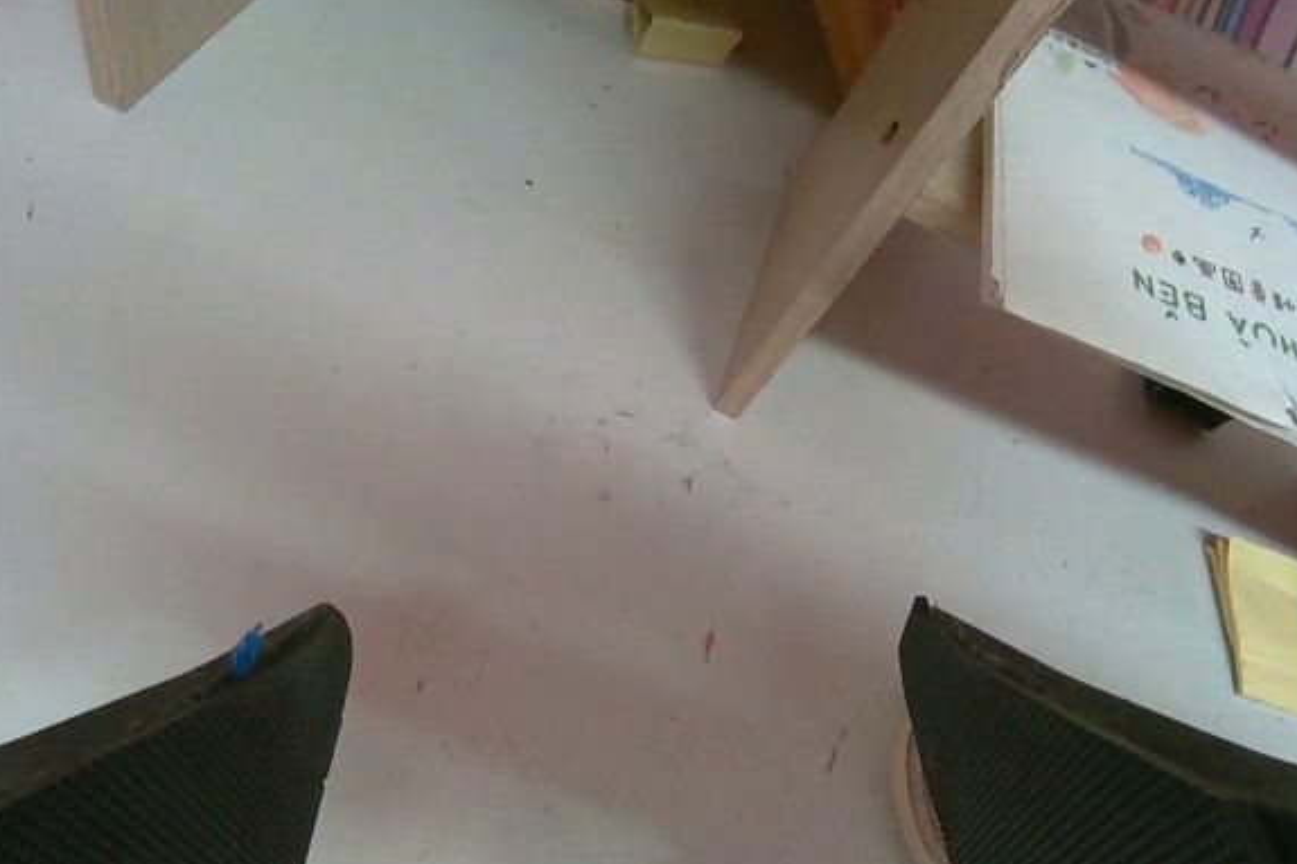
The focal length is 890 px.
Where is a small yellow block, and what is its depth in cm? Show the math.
Position in the image: (675, 23)
Opposite edges: (631, 16), (740, 31)
Size in pixels = √((740 - 631)² + (31 - 16)²) = 110 px
Real size ≈ 5.5 cm
Distance = focal length × real size / size in pixels = 890 × 5.5 / 110 = 44.5 cm
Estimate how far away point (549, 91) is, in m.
0.40
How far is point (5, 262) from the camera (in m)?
0.28
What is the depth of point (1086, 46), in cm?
29.3
